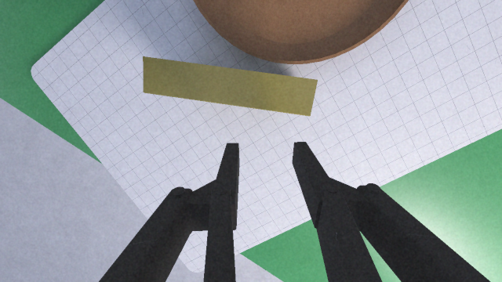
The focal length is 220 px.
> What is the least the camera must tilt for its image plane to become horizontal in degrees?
16
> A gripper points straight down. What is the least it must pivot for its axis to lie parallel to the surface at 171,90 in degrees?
90
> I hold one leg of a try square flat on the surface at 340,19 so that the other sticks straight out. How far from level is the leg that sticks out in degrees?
90
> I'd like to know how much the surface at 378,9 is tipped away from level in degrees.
28
